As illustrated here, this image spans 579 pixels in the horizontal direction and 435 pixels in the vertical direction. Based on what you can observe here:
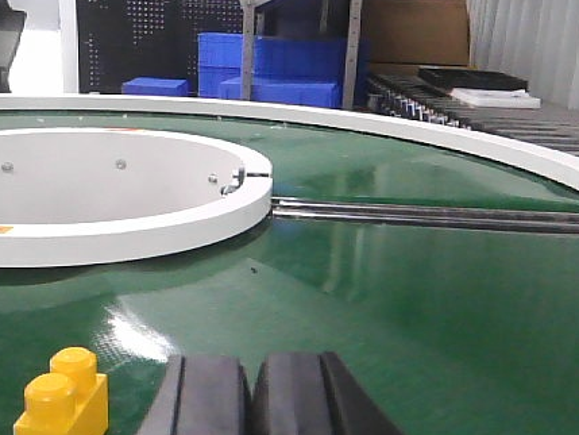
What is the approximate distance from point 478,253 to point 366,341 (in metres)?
0.289

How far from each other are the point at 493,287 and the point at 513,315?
0.068m

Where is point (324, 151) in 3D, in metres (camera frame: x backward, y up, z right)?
(-1.376, 0.134, 0.070)

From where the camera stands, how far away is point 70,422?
0.360 metres

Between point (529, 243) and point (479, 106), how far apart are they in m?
1.834

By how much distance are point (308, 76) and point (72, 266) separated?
110.94 inches

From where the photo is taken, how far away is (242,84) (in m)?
2.637

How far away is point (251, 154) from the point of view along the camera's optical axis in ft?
3.516

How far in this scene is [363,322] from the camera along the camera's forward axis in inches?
23.26

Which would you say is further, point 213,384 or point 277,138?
point 277,138

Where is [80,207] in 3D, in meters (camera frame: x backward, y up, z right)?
(-1.235, 0.019, -0.391)

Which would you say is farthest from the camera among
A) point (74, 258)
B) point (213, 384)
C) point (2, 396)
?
point (74, 258)

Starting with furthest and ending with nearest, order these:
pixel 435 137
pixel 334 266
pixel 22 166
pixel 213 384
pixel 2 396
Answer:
pixel 435 137 > pixel 22 166 > pixel 334 266 > pixel 2 396 > pixel 213 384

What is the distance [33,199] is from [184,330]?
2.471 feet

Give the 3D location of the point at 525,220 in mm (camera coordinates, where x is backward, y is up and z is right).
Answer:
(-940, -5, 319)

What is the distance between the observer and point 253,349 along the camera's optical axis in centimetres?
52.8

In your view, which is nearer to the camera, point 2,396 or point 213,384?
point 213,384

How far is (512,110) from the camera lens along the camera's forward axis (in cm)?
249.2

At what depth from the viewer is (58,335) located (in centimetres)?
51.8

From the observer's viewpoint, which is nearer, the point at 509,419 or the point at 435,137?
the point at 509,419

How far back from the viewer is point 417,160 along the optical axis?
132.4 centimetres

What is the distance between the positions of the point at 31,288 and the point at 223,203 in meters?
0.259

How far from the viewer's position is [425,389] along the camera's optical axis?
0.491 meters
